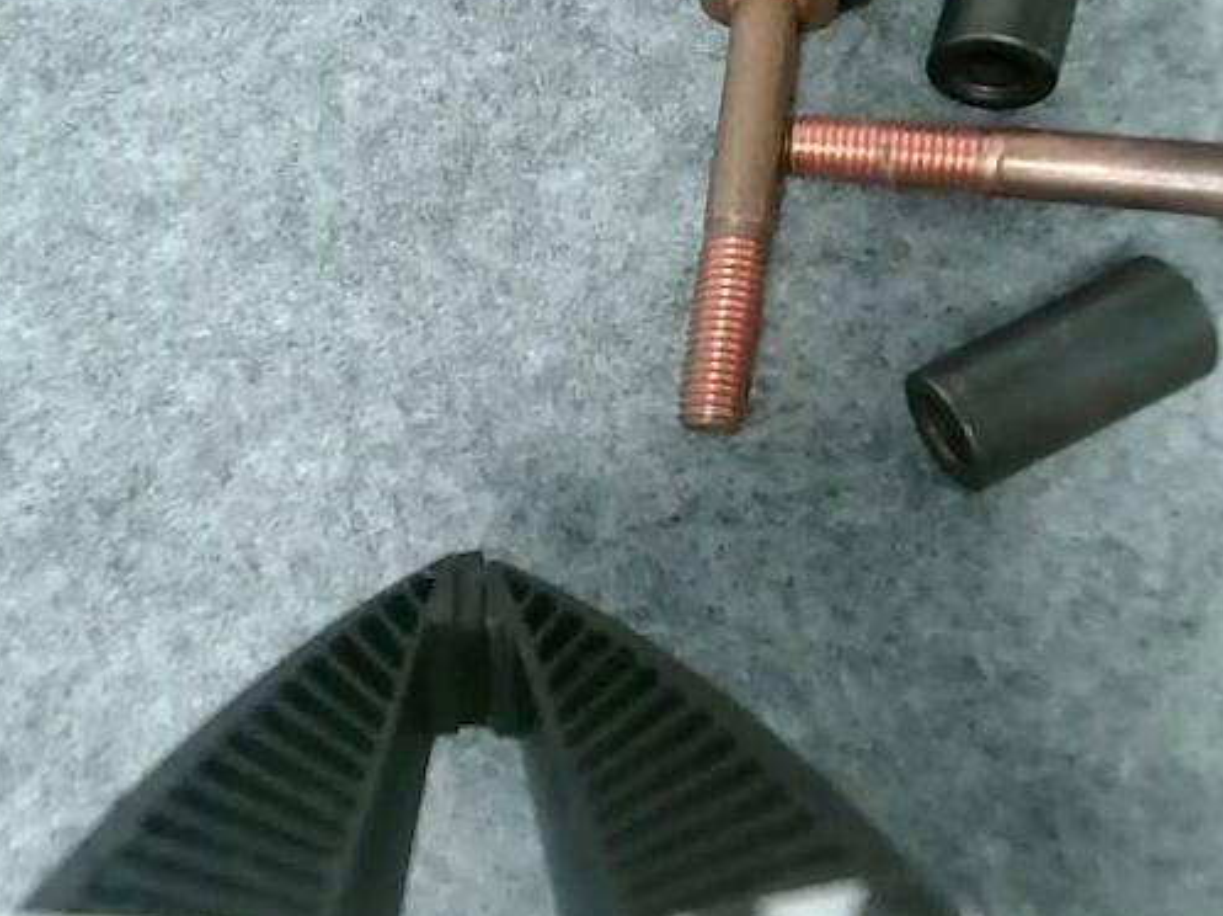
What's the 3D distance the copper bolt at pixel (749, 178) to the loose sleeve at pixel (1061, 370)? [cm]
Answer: 4.9 cm
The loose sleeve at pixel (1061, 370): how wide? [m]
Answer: 0.017 m
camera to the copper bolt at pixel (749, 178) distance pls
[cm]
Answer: 15.9 cm
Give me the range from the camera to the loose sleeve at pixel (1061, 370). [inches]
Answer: 5.5 in
